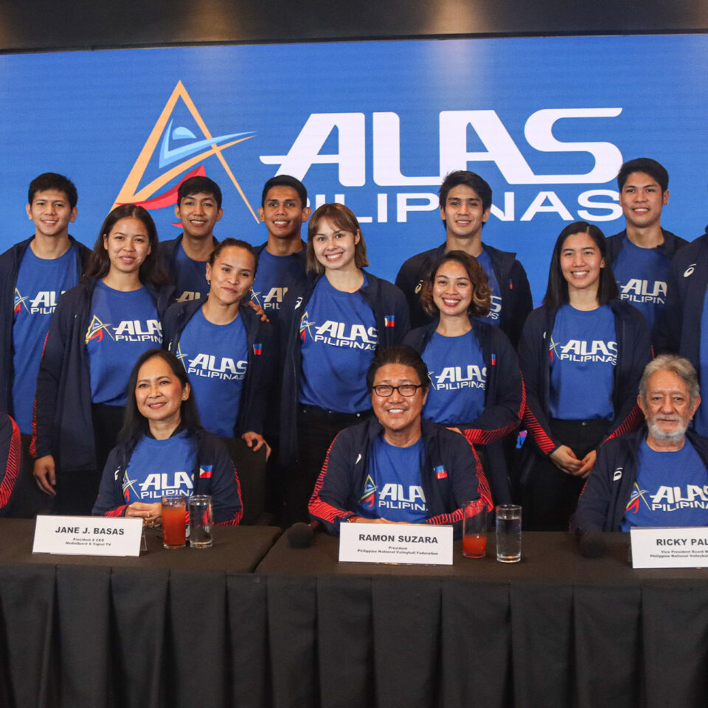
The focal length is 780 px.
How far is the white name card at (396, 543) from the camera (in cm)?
182.4
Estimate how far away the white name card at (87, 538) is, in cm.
190.1
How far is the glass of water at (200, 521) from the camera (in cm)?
195.6
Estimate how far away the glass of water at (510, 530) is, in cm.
182.4
